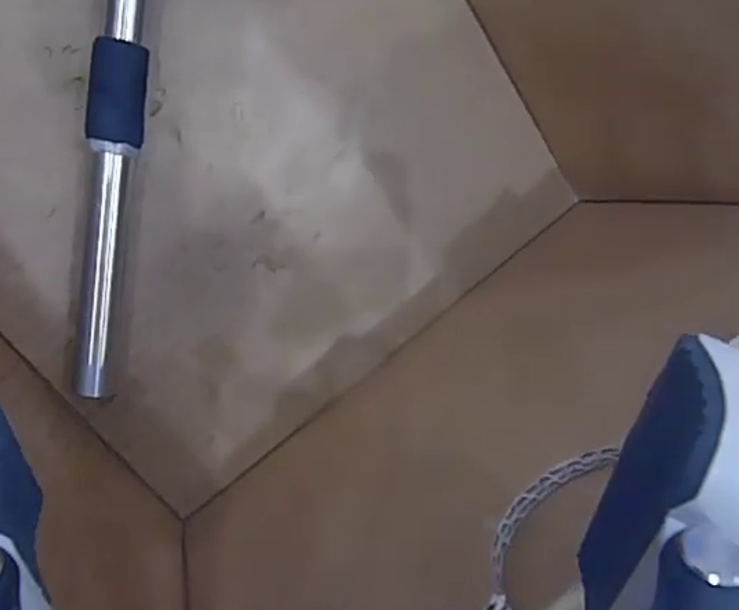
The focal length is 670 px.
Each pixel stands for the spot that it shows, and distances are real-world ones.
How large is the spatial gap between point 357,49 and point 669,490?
221 mm

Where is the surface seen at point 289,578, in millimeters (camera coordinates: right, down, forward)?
(-26, 87, 207)

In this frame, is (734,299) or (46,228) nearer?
(734,299)

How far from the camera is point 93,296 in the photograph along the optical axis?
0.797 ft

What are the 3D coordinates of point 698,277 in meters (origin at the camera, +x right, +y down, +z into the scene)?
(0.097, -0.006, 0.202)

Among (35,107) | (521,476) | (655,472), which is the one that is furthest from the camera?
(35,107)

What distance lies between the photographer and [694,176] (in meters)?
0.22

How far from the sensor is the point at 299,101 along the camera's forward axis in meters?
0.26

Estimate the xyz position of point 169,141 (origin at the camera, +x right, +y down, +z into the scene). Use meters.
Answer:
(-0.076, -0.058, 0.250)

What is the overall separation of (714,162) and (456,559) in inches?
5.69

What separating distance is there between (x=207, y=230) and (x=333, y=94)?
7.2 centimetres

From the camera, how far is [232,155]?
0.846ft

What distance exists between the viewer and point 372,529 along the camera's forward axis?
0.20 meters

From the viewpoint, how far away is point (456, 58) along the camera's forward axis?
276mm

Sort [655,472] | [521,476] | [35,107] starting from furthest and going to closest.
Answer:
[35,107] → [521,476] → [655,472]

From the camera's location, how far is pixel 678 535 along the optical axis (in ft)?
0.25

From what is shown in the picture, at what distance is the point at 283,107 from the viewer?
260 mm

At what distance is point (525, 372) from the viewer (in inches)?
8.68

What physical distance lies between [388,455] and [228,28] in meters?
0.17

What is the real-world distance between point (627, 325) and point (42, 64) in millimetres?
216

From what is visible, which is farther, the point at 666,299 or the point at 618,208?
the point at 618,208

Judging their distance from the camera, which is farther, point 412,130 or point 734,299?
point 412,130

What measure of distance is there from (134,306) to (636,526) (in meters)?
0.21
